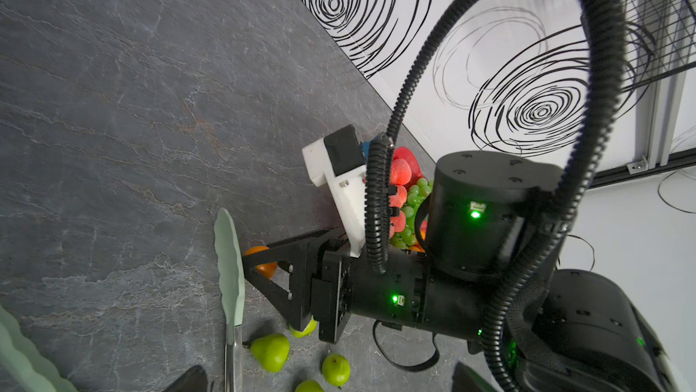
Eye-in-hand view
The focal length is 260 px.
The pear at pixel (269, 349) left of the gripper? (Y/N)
Y
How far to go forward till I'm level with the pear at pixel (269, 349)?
10.1 cm
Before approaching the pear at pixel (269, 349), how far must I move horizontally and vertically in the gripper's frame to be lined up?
5.4 cm left, 11.1 cm down
